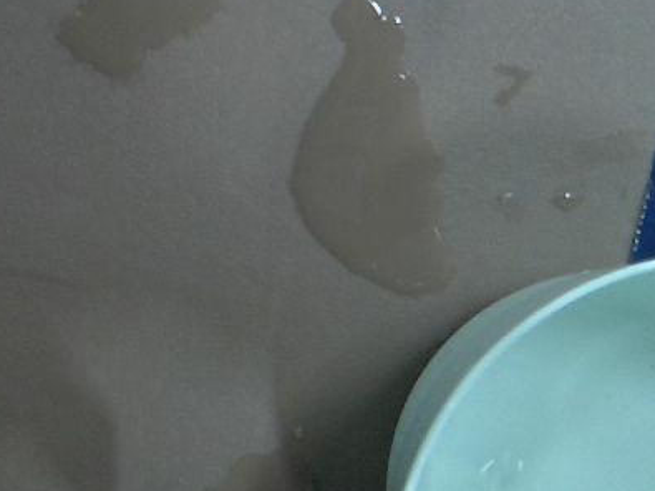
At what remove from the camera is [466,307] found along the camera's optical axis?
0.601 feet

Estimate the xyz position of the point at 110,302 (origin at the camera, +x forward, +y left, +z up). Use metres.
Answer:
(0.169, 0.048, -0.013)

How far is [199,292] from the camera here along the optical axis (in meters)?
0.17

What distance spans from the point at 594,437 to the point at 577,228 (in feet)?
0.16

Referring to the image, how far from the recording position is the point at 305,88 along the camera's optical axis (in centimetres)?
17.0

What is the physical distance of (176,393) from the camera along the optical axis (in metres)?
0.17

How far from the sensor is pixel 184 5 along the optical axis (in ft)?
0.54

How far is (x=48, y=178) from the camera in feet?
0.53

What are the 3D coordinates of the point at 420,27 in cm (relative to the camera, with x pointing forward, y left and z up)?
(17.3, -2.1, 4.9)

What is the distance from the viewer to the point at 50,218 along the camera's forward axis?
164 millimetres

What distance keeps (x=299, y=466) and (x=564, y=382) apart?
6.3cm

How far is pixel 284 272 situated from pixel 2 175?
0.07 m

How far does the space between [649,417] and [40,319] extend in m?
0.14

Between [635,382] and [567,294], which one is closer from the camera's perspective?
[567,294]

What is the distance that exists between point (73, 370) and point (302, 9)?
0.10 metres

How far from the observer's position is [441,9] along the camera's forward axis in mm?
173

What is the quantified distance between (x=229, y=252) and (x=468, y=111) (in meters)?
0.06

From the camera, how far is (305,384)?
17.9 cm

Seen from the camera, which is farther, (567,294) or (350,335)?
(350,335)

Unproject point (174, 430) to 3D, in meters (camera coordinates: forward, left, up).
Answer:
(0.175, 0.034, -0.042)

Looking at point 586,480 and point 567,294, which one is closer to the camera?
point 567,294
